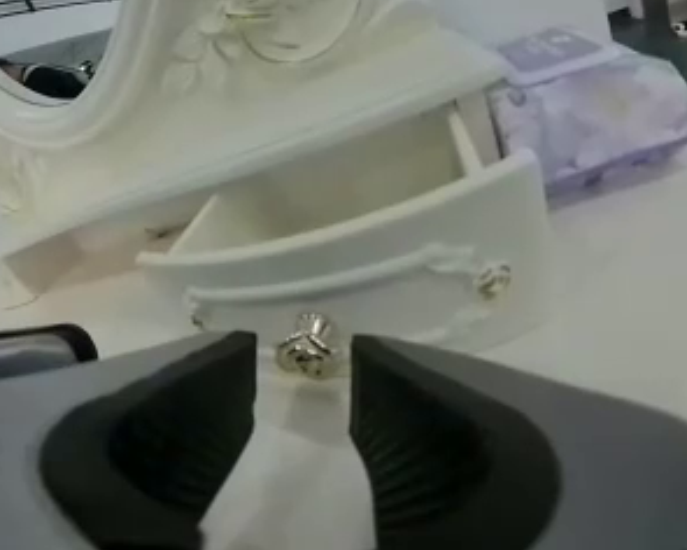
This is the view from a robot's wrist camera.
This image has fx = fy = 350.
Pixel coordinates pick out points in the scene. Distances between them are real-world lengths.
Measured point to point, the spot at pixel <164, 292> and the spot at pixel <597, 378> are 187 millimetres apart.
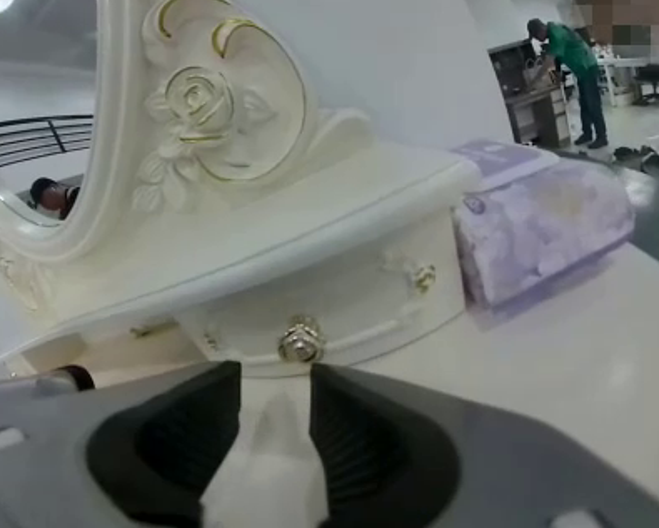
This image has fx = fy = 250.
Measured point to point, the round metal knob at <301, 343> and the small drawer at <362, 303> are 38 millimetres apart.
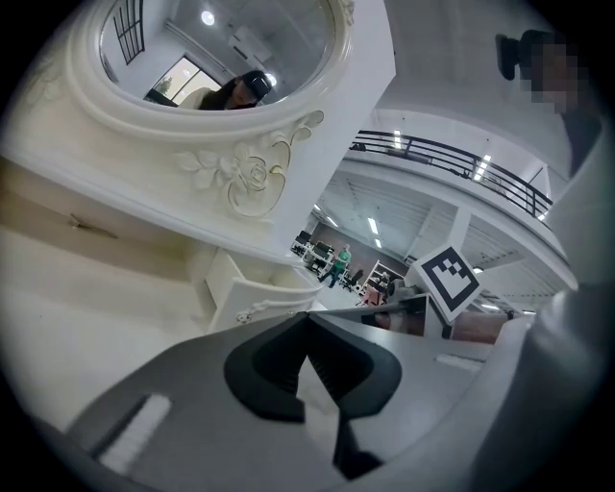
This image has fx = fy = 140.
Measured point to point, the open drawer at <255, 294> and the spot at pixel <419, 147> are 3775 millimetres apart.
